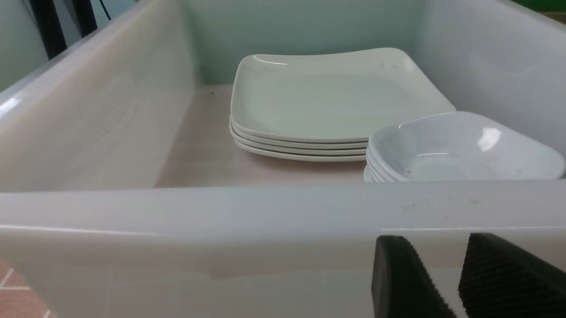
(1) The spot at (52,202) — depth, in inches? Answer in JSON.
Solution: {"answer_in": 6.0}
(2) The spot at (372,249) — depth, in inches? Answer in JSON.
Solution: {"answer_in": 5.3}
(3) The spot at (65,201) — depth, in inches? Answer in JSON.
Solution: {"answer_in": 6.0}
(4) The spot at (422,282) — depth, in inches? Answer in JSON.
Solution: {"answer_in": 3.4}
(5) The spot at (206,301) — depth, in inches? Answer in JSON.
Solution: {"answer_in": 6.5}
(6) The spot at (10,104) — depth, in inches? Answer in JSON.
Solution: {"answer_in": 8.8}
